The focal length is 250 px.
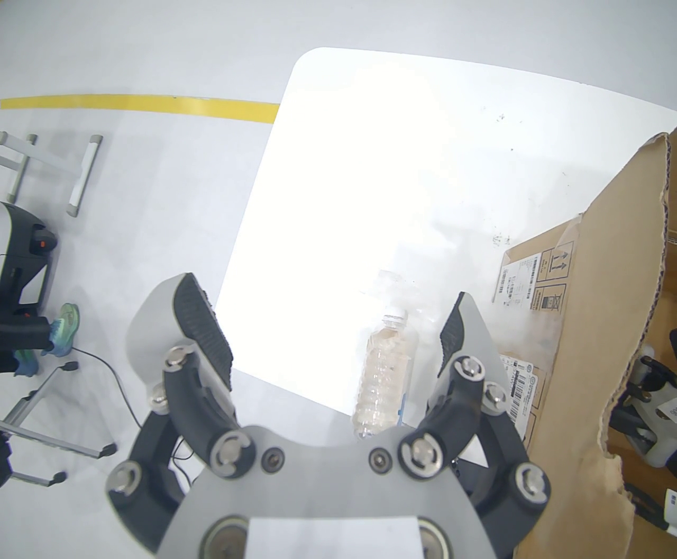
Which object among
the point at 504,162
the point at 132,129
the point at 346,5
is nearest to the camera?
the point at 504,162

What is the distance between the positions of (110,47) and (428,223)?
2.336 m

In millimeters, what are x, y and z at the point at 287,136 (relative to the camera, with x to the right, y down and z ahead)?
(-75, -259, 441)

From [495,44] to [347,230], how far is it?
4.170 feet

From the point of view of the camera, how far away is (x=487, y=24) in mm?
983

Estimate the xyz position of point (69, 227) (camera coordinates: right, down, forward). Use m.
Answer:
(-1.458, -0.312, 1.323)

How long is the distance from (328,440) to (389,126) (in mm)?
1026

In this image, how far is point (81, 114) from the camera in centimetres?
140.4

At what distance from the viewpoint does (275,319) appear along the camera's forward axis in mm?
413

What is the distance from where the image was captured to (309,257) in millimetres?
413

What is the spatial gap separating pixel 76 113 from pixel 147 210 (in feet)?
3.190

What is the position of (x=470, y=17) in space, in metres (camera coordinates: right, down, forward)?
(0.617, -1.166, 1.001)

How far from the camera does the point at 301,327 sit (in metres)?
0.403

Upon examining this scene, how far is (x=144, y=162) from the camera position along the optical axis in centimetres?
126.0

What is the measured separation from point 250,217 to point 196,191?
3.092 ft

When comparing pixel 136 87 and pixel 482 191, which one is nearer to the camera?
pixel 482 191

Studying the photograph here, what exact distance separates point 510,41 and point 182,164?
1.567m

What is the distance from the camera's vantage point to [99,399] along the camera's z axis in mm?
1179

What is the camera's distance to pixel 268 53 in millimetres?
1179

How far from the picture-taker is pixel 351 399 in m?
0.377

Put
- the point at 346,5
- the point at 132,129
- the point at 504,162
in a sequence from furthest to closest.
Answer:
the point at 132,129 > the point at 346,5 > the point at 504,162

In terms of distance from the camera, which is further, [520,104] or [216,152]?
[216,152]

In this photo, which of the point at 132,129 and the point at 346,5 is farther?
the point at 132,129
